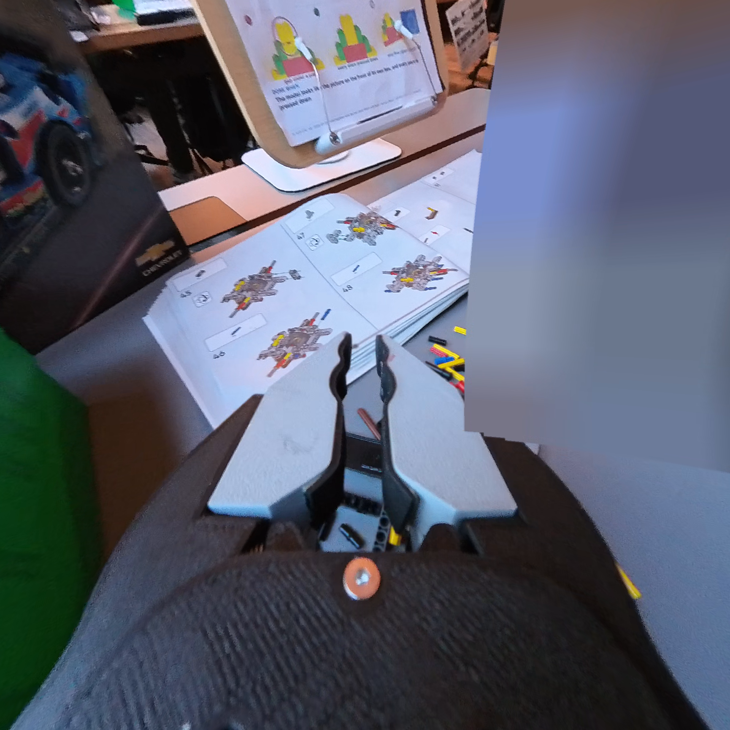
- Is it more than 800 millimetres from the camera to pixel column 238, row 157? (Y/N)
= Y.
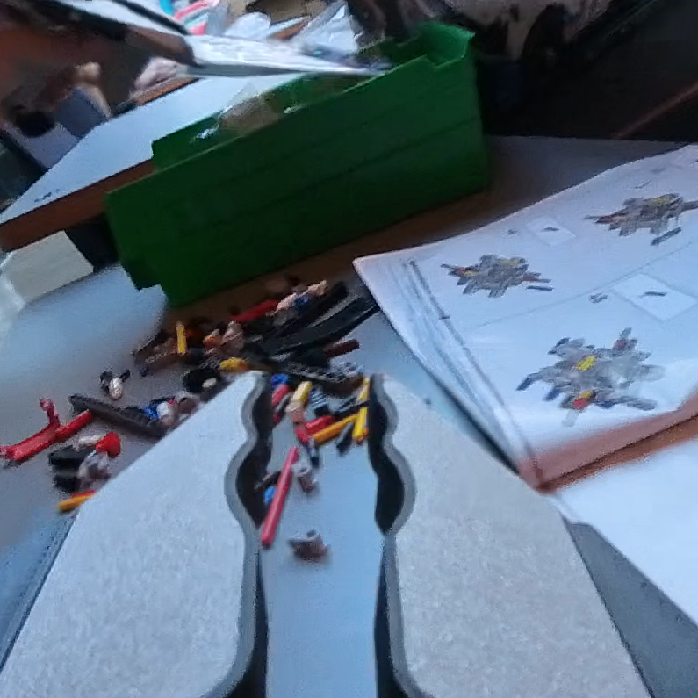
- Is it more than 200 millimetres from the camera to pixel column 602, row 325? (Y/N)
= Y.
